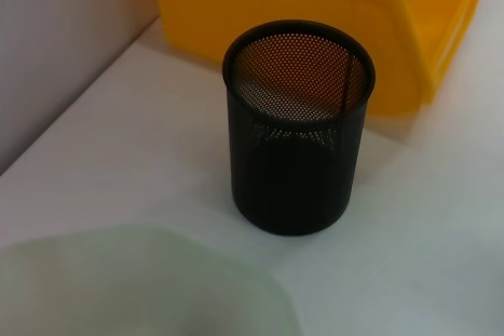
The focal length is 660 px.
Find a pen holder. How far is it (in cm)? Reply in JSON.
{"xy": [299, 125], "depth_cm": 33.4}
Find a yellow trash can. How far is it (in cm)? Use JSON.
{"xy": [315, 4], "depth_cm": 41.3}
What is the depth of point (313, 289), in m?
0.396
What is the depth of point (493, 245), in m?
0.427
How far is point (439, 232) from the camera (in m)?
0.429
